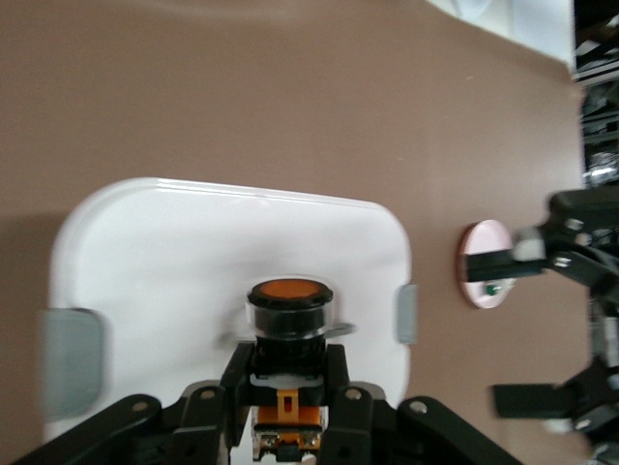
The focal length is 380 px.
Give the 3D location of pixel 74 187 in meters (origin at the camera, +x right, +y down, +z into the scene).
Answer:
(-0.227, -0.047, 0.355)

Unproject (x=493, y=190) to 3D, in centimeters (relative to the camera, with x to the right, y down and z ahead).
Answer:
(39.5, -10.1, 81.4)

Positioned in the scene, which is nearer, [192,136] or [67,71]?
[67,71]

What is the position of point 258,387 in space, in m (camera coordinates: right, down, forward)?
(-0.019, 0.054, 0.134)

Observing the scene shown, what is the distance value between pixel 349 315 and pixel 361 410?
0.816 feet

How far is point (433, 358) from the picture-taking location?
27.07 inches

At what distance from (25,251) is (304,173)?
32.1cm

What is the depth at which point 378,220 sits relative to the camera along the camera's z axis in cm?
38.2

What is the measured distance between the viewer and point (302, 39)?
20.22 inches

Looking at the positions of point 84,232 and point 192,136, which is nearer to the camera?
point 84,232

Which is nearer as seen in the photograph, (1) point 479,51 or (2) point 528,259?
(2) point 528,259

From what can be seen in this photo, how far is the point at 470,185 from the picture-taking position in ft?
2.499

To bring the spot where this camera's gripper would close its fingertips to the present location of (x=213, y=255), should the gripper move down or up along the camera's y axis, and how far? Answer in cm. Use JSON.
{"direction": "up", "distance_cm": 4.9}

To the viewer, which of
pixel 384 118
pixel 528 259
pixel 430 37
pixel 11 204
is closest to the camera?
pixel 528 259

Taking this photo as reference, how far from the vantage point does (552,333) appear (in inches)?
39.27

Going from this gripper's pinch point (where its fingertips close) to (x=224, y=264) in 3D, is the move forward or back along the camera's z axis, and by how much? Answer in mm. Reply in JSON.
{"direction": "forward", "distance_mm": 118}

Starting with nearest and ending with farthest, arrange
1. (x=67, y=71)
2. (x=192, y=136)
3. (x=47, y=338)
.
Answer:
(x=47, y=338)
(x=67, y=71)
(x=192, y=136)

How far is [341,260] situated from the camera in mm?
353

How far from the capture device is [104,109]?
14.57 inches

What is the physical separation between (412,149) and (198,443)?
0.633 meters

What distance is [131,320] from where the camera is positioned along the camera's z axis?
9.55 inches

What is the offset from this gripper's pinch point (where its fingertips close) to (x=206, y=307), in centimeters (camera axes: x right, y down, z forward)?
(-6.7, -1.1, 10.9)

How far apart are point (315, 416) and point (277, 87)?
1.447 ft

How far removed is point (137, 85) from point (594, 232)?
0.431 m

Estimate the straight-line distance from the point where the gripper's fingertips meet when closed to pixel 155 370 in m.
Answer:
0.133

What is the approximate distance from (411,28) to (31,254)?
655 mm

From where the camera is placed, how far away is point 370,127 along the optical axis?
591 mm
